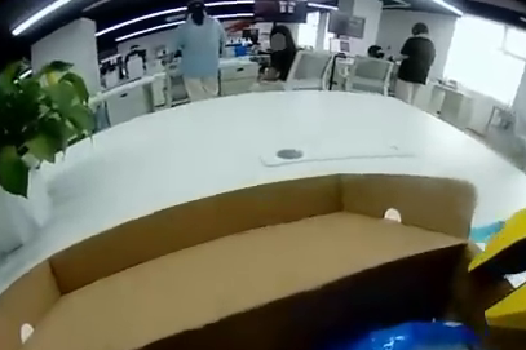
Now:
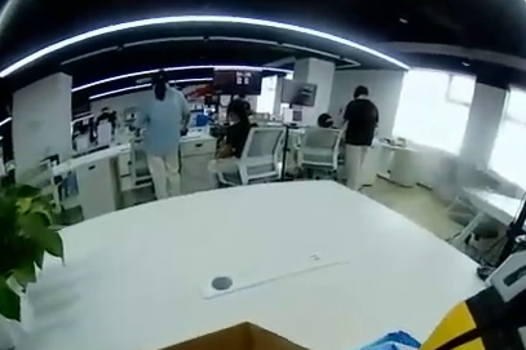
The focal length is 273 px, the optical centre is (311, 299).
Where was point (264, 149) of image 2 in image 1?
[312, 72]
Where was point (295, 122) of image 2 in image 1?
[343, 52]
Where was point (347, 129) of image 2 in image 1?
[400, 64]
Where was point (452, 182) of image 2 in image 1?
[505, 132]
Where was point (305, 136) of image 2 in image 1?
[354, 66]
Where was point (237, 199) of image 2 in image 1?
[292, 99]
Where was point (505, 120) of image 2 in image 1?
out of view
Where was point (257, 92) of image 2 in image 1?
[303, 20]
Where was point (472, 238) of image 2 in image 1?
hidden
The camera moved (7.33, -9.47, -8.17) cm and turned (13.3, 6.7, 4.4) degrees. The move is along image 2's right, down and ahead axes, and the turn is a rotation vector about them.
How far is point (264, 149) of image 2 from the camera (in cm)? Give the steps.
In image 1: (312, 72)
Lens distortion: too large to triangulate
Depth ~ 215.6 cm
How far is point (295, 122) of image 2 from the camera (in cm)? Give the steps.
In image 1: (343, 52)
Lens distortion: too large to triangulate
Depth ~ 299.5 cm
